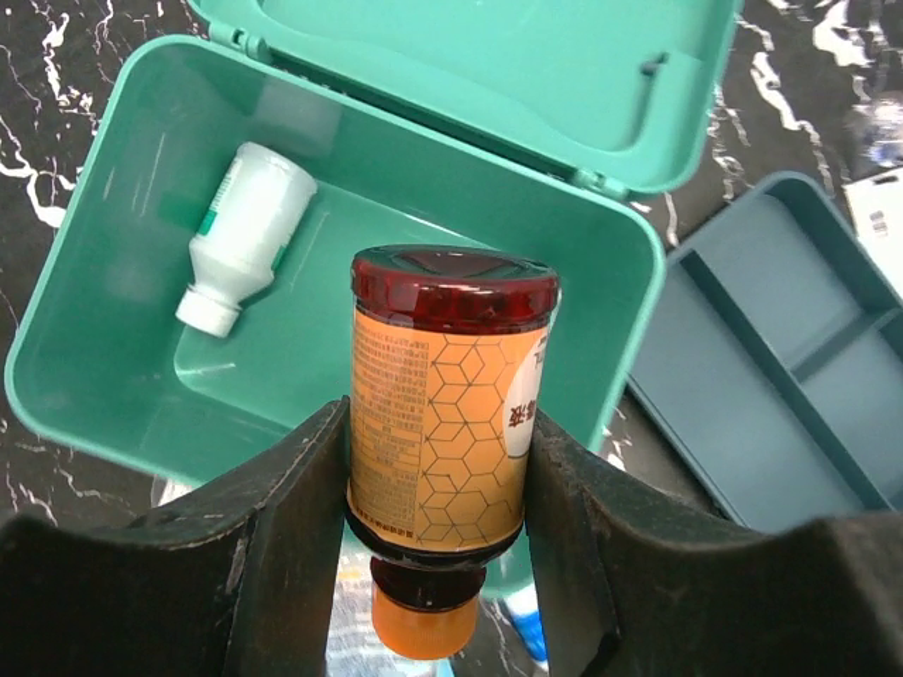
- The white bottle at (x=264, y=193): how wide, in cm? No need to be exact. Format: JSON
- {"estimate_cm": 4}
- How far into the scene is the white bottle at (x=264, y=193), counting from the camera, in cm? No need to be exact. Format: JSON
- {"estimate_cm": 28}
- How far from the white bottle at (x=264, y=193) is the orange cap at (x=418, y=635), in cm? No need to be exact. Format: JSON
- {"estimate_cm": 23}
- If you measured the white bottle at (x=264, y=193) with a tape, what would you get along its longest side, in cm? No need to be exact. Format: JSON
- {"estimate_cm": 10}
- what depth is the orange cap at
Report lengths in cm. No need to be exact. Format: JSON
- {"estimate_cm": 13}
